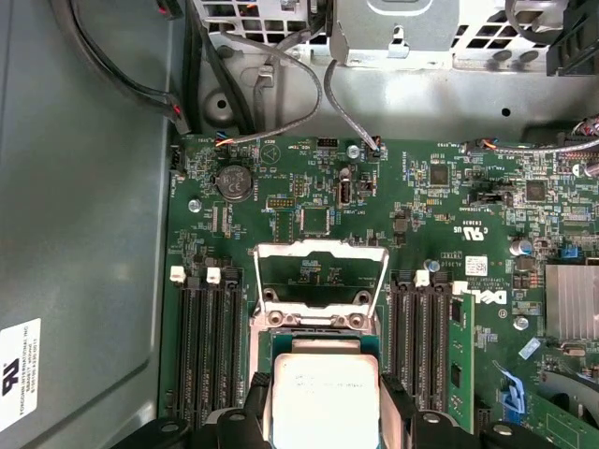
Distance (the motherboard located at x=421, y=187, the cpu cover located at x=323, y=249) (centimeters): 9.1
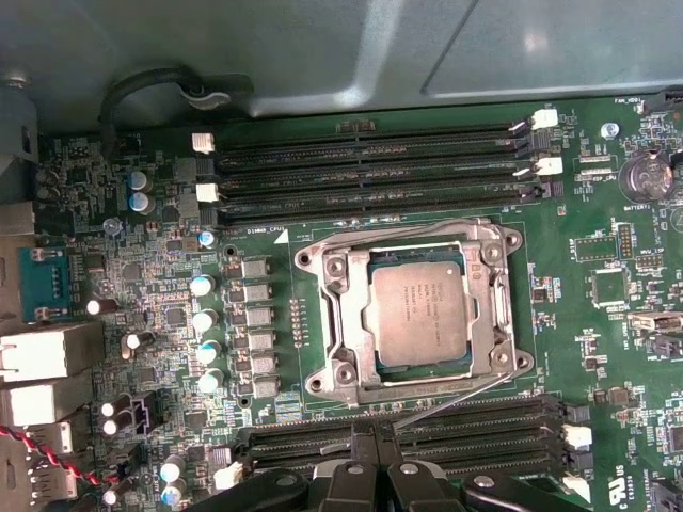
Distance (the cpu cover located at x=342, y=309, the motherboard located at x=598, y=289) (centimeters): 12.0
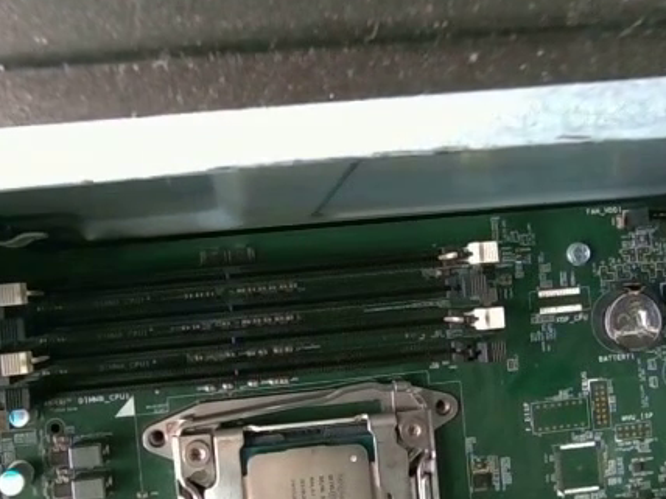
Distance (the lowered cpu cover located at x=203, y=481, the surface at x=162, y=75) (centimeters): 16.6
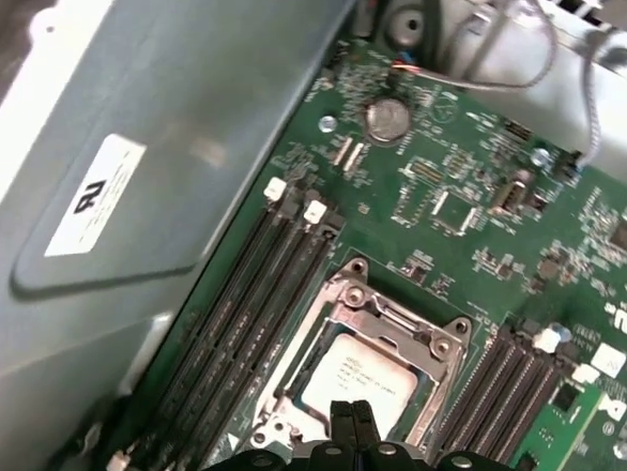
Distance (the surface at x=112, y=170, the cpu cover located at x=391, y=328) (centimeters): 13.7
